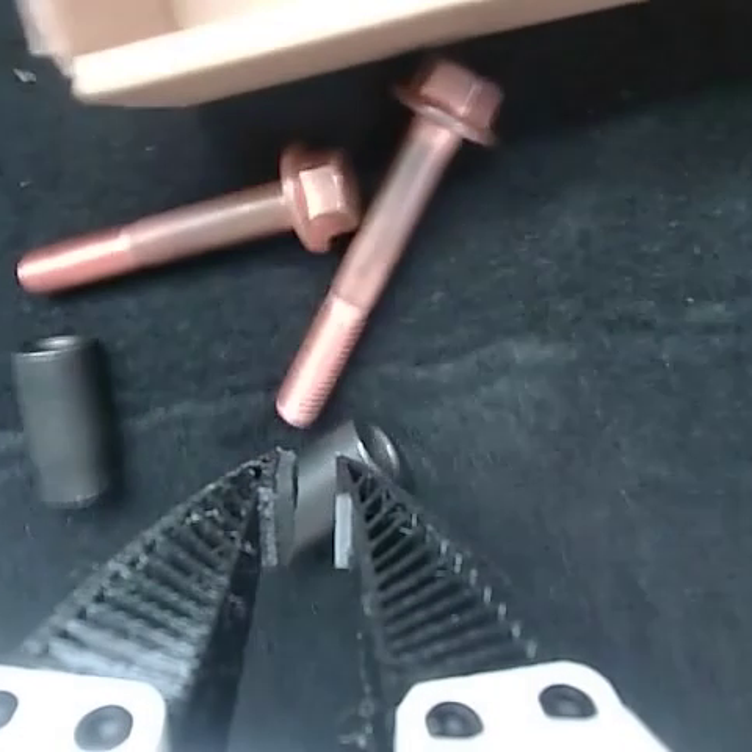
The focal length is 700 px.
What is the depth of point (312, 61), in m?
0.11
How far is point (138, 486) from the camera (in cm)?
17.4
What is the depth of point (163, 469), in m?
0.17
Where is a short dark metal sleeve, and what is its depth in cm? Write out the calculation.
Position in the image: (61, 419)
Edge pixels: (55, 335), (84, 507)
Span in the image = sqrt((84 - 55)^2 + (507 - 335)^2) = 174 px
True span: about 3.9 cm
Distance = focal length * true span / span in the image = 700 * 3.9 / 174 = 15.7 cm
